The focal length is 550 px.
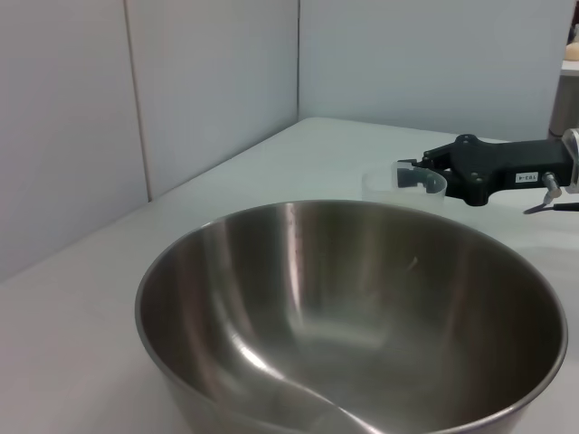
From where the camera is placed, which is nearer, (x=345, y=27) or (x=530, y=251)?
(x=530, y=251)

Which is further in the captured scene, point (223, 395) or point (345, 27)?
point (345, 27)

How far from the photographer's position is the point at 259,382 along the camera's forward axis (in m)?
0.351

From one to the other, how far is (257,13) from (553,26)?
0.405 meters

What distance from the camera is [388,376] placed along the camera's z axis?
1.164ft

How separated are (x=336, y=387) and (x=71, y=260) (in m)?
0.279

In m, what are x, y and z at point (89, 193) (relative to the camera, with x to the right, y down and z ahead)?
(-0.187, -0.025, 0.533)

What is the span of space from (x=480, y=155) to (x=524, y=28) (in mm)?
392

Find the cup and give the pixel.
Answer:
(398, 185)

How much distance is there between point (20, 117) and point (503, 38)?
645mm

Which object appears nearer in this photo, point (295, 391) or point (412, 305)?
point (295, 391)

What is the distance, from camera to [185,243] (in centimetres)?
34.4

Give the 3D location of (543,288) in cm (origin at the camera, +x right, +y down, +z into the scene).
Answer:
(13.7, 3.7, 29.5)

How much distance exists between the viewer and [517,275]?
12.57 inches

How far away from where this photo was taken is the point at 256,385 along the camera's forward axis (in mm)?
348

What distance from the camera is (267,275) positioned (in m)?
0.394

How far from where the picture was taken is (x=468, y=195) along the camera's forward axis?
0.477 metres

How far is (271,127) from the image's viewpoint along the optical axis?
0.849 m
